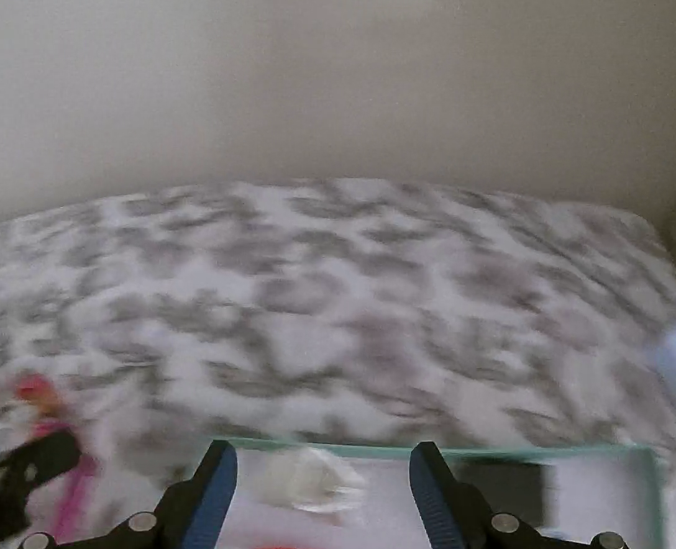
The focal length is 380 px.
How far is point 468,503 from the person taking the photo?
70 millimetres

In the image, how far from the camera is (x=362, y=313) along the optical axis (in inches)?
10.97

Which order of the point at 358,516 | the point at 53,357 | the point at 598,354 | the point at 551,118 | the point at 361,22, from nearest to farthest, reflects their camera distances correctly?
the point at 358,516
the point at 598,354
the point at 53,357
the point at 361,22
the point at 551,118

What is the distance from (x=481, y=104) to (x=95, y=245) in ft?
1.466

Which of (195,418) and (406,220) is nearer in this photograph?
(195,418)

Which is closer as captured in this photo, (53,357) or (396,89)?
(53,357)

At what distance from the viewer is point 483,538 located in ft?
0.192

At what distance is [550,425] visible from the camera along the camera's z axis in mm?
216

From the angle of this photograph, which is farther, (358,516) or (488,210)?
(488,210)

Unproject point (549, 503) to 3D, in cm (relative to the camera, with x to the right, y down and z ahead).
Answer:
(11.9, 11.8, 15.8)

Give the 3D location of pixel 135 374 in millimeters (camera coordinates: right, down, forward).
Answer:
(-155, 71, 255)

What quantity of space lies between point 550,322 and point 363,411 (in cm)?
16.6

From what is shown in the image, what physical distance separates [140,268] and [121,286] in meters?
0.026

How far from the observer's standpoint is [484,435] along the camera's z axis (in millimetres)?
215

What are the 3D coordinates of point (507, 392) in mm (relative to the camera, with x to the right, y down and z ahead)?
(117, 76, 234)

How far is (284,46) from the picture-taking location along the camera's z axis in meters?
0.342

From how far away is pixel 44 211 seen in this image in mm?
453

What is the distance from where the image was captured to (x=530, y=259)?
315 mm

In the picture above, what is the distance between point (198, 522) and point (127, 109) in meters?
0.471

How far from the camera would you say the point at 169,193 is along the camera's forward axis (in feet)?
1.370

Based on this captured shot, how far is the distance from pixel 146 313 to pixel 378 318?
191 mm

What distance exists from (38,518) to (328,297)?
11.45 inches

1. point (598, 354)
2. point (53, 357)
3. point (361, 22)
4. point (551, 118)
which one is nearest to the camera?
point (598, 354)
